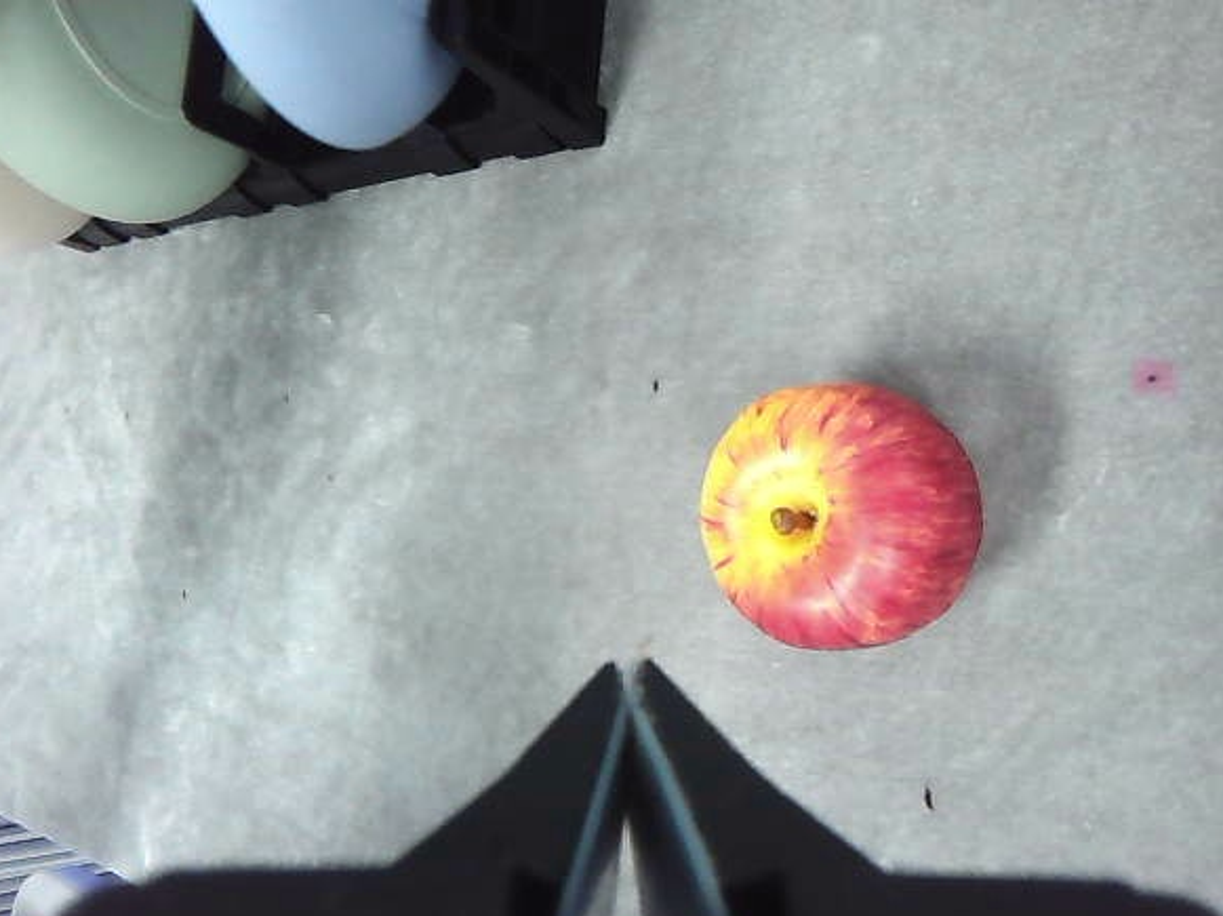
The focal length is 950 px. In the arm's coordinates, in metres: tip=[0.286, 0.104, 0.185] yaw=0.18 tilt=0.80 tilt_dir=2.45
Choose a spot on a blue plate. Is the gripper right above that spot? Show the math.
Blue plate: pixel (333, 64)
Going straight down, the gripper lands at: (960, 700)
Error right in the picture ≈ -0.142 m
Error up in the picture ≈ 0.186 m
Picture right, in the arm's axes = (cos(yaw), sin(yaw)) = (cos(0.18), sin(0.18)) = (0.984, 0.179)
Picture up, in the arm's axes = (-sin(yaw), cos(yaw)) = (-0.179, 0.984)
Move = error right × picture right + error up × picture up = -0.142 × (0.984, 0.179) + 0.186 × (-0.179, 0.984) = (-0.173, 0.158) m
Target = tip + move = (0.286, 0.104) + (-0.173, 0.158) = (0.113, 0.262) m
Length of the move = √((-0.173)² + 0.158²) = 0.234 m
Lined up (within 0.02 m)? 0.234 ≥ 0.02, so no
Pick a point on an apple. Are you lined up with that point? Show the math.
Apple: pixel (843, 516)
Going straight down, the gripper lands at: (960, 700)
Error right in the picture ≈ -0.007 m
Error up in the picture ≈ 0.043 m
Picture right, in the arm's axes = (cos(yaw), sin(yaw)) = (cos(0.18), sin(0.18)) = (0.984, 0.179)
Picture up, in the arm's axes = (-sin(yaw), cos(yaw)) = (-0.179, 0.984)
Move = error right × picture right + error up × picture up = -0.007 × (0.984, 0.179) + 0.043 × (-0.179, 0.984) = (-0.015, 0.041) m
Target = tip + move = (0.286, 0.104) + (-0.015, 0.041) = (0.271, 0.145) m
Length of the move = √((-0.015)² + 0.041²) = 0.044 m
Lined up (within 0.02 m)? 0.044 ≥ 0.02, so no
